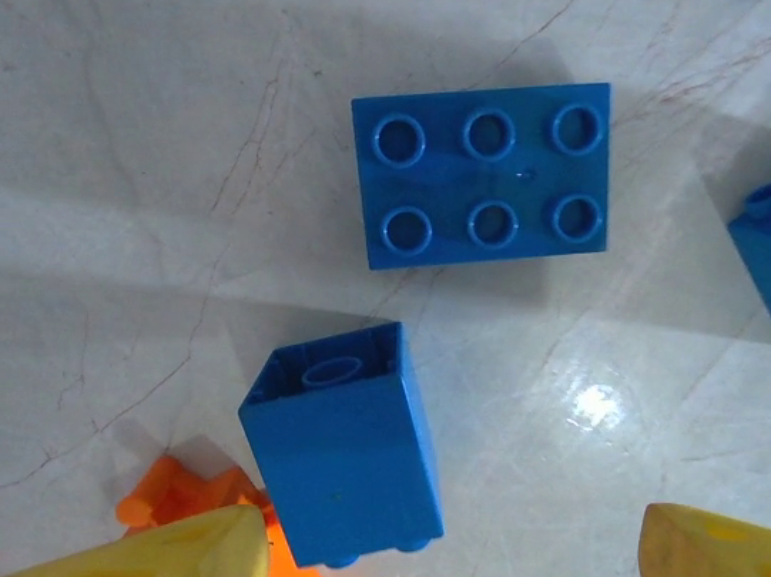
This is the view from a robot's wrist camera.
Input: What do the fingertips have to move, sideways, up/down and forward/back, to reach the flat six-stud blue brick located at (485, 173)?
Output: Right by 0.2 in; up by 2.0 in; forward by 1.5 in
